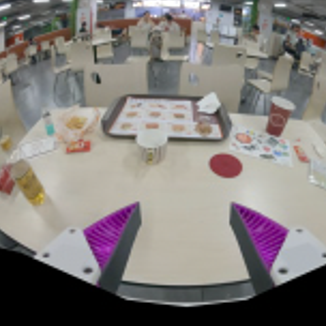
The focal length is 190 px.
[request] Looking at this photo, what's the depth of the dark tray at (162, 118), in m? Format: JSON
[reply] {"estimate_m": 0.634}
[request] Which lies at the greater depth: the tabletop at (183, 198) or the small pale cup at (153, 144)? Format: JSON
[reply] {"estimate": "small pale cup"}
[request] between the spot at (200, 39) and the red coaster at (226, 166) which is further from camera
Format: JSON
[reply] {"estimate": "spot at (200, 39)"}
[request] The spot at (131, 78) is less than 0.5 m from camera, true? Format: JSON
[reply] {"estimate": false}
